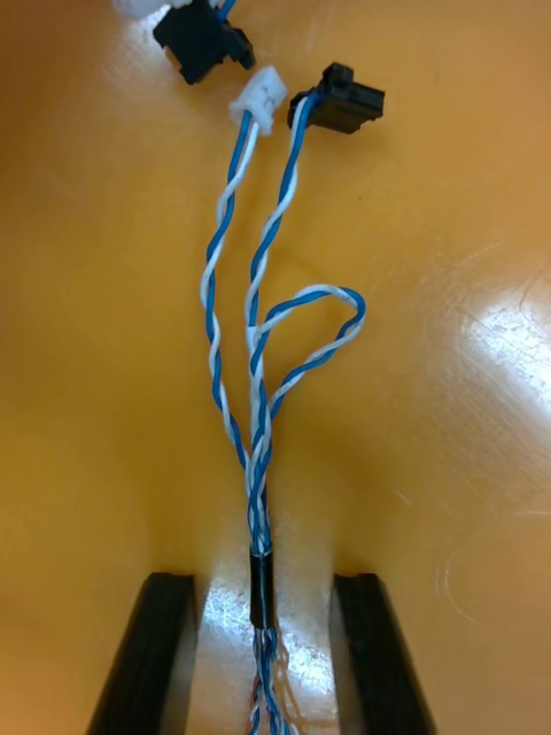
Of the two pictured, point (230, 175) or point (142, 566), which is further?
point (142, 566)

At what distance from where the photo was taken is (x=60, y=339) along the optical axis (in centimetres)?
8.4

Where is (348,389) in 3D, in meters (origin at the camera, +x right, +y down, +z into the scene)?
(0.016, 0.004, 0.085)

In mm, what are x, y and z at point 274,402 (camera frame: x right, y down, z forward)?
(2, 7, 84)

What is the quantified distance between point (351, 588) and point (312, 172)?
0.08m

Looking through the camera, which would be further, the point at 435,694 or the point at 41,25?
the point at 435,694

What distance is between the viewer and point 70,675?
0.364ft

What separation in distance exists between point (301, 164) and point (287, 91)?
0.035 feet

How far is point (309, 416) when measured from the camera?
87mm

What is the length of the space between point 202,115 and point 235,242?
0.02 meters

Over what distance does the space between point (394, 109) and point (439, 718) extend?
0.14 meters

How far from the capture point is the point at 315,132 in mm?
72

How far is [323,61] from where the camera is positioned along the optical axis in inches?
2.69

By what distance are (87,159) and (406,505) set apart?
3.45 inches

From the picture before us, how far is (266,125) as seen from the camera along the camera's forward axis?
0.216 feet

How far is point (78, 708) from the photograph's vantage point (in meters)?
0.11

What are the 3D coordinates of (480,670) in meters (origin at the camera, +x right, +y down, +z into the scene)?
(0.051, 0.072, 0.106)

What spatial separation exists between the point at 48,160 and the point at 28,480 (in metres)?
0.06

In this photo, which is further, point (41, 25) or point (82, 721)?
point (82, 721)

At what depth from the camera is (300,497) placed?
0.305ft

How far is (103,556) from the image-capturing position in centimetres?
9.9

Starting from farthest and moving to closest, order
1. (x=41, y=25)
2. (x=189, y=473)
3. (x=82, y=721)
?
(x=82, y=721) > (x=189, y=473) > (x=41, y=25)

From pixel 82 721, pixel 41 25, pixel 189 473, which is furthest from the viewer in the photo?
pixel 82 721
